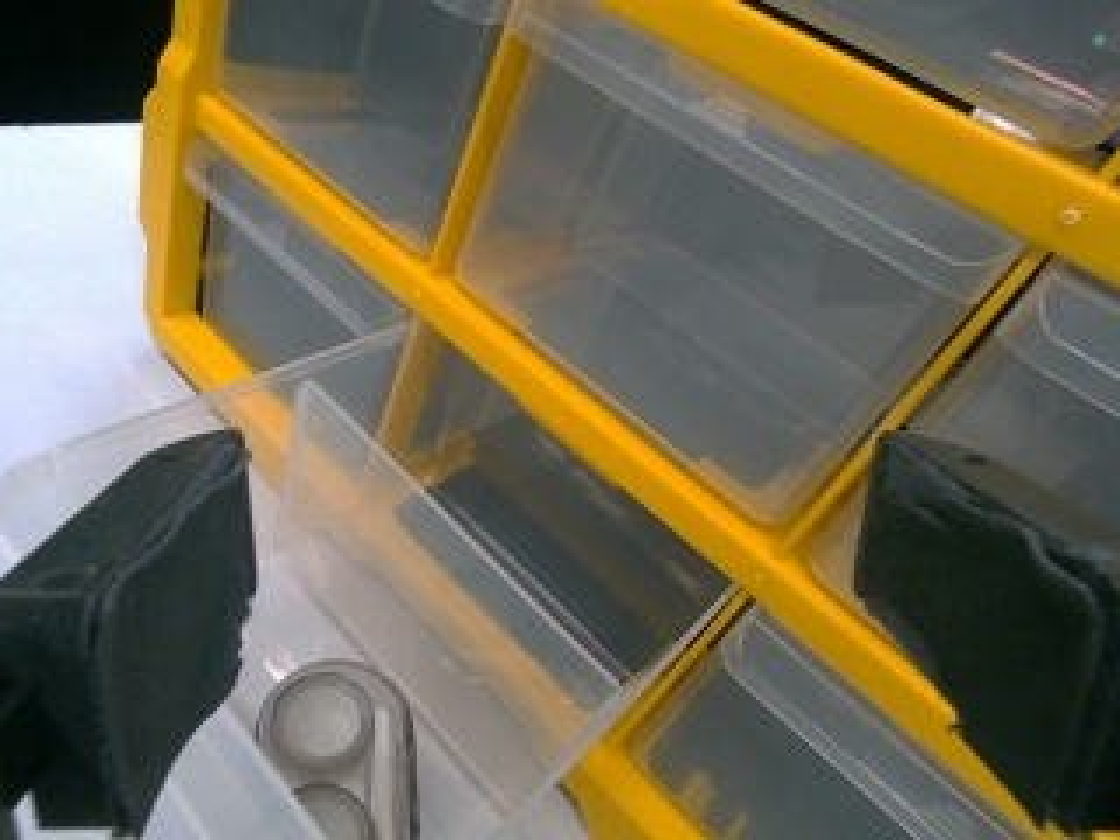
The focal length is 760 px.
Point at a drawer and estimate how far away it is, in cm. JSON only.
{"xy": [743, 278], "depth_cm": 16.5}
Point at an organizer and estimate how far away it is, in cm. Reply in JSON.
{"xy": [1058, 64], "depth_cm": 12.2}
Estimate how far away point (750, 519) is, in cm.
18.1
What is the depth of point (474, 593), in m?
0.185
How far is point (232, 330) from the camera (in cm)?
31.1
